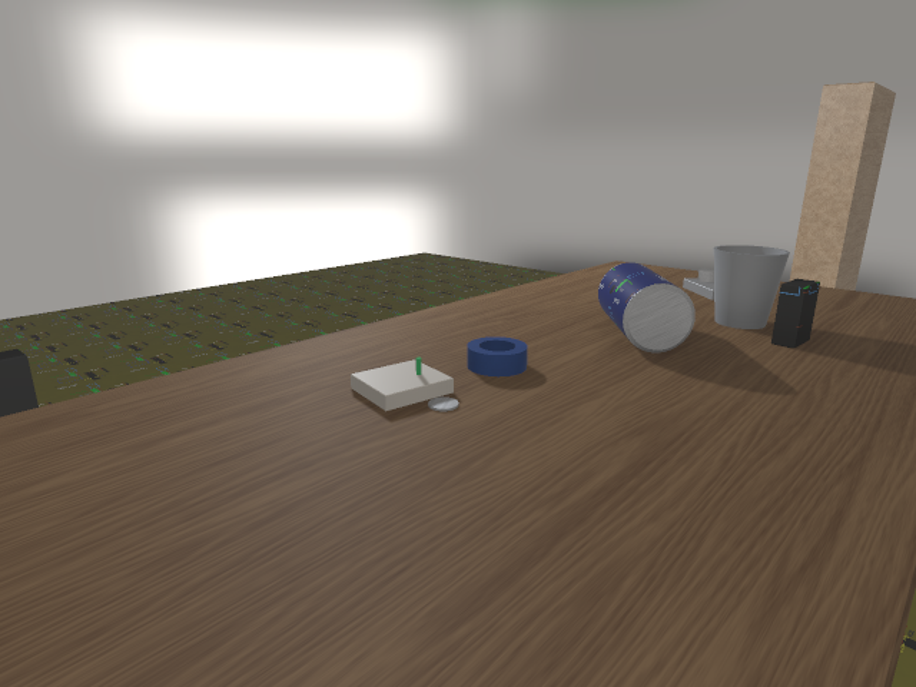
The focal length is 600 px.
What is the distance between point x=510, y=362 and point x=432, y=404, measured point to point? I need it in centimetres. 9.0
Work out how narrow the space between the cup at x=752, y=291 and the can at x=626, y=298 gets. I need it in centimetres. 6.2
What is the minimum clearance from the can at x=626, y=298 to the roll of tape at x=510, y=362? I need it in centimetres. 10.0
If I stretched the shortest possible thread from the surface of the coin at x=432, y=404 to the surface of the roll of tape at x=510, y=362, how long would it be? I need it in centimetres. 6.0
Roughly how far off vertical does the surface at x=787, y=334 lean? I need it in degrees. 0
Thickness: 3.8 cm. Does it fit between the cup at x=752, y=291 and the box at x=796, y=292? no
